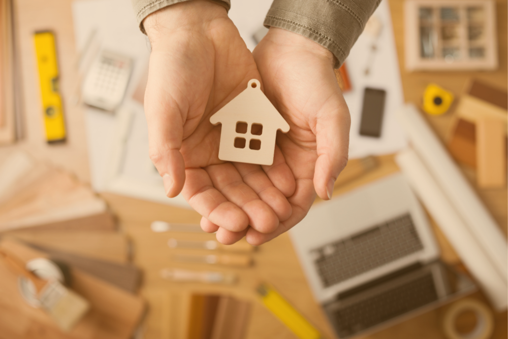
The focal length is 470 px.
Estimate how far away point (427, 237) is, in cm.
119.5
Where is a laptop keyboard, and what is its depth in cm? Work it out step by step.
Location: (367, 250)
Endpoints: (318, 269), (415, 231)
Span in the image = sqrt((415 - 318)^2 + (269 - 231)^2) = 104 px
True span: about 26.8 cm
Depth = focal length * true span / span in the image = 470 * 26.8 / 104 = 121.1 cm
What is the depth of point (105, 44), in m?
1.26
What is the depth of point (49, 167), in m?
1.25
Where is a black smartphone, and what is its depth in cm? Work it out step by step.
Location: (372, 112)
Endpoints: (369, 136), (375, 88)
Span in the image = sqrt((375 - 369)^2 + (136 - 88)^2) = 48 px
True span: about 12.6 cm
Depth = focal length * true span / span in the image = 470 * 12.6 / 48 = 123.4 cm
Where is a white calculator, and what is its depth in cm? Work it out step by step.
Location: (107, 80)
Endpoints: (96, 106), (118, 54)
Span in the image = sqrt((118 - 96)^2 + (106 - 54)^2) = 56 px
True span: about 15.2 cm
Depth = focal length * true span / span in the image = 470 * 15.2 / 56 = 127.6 cm
